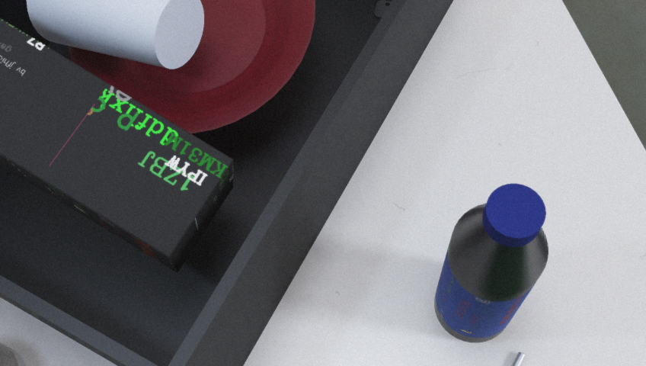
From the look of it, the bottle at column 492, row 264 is 16 inches from the camera.
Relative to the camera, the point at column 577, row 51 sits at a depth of 25 inches.
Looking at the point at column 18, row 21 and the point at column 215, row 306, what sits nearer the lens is the point at column 215, row 306.
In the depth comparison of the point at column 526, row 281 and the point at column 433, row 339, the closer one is the point at column 526, row 281.
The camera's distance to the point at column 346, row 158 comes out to 22 inches.
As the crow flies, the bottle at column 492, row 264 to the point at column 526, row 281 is 1 inch.
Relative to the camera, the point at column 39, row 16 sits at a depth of 20 inches.
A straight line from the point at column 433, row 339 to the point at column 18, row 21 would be 16 inches long.
